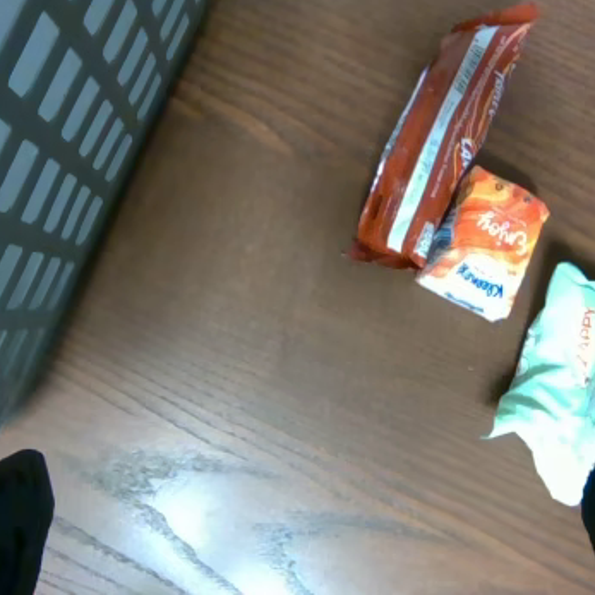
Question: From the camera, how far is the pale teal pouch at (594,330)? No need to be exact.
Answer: 316 millimetres

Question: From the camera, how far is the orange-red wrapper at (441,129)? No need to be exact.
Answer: 312 millimetres

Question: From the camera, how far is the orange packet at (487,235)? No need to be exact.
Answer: 305 millimetres

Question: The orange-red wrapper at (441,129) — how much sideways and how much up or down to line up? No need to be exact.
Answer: Right 71 millimetres, up 14 millimetres

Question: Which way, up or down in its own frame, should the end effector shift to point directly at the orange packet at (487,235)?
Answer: Down

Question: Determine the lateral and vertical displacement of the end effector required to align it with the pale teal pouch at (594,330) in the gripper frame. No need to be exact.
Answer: Right 159 millimetres, down 89 millimetres

